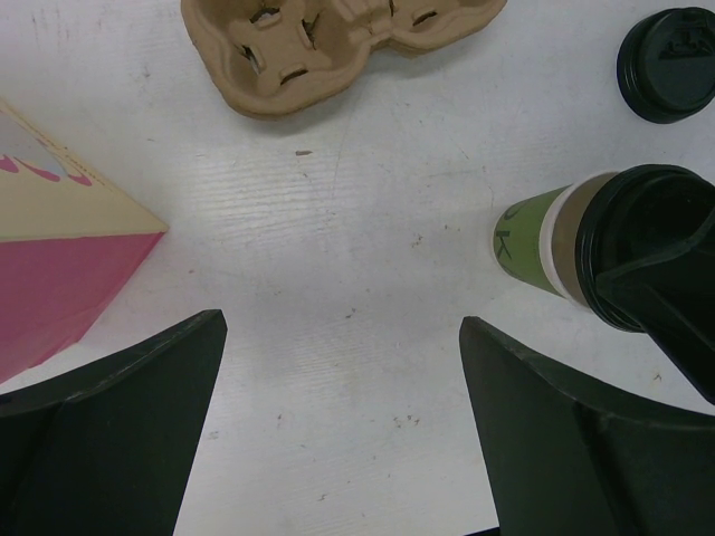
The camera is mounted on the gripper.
(1) Work out which of pixel (304, 467) and pixel (197, 351) is closer to the camera. Tell me briefly.
Solution: Of the two, pixel (304, 467) and pixel (197, 351), the one nearest the camera is pixel (197, 351).
(2) Depth ordering question: pixel (149, 210) in front of pixel (151, 467) relative to the camera? Yes or no?
Solution: no
(3) From where the camera stands, is pixel (31, 300) or pixel (127, 225) closer? Tell me briefly.
Solution: Of pixel (31, 300) and pixel (127, 225), the shallower in depth is pixel (31, 300).
(4) Along the viewing direction, how far away is pixel (97, 305)? Tell me briefly.
Solution: From where the picture was taken, pixel (97, 305) is about 11.5 in away.
(5) How far from pixel (197, 351) is pixel (304, 467)? Tell me briefly.
Solution: Pixel (304, 467) and pixel (197, 351) are 10.6 in apart.
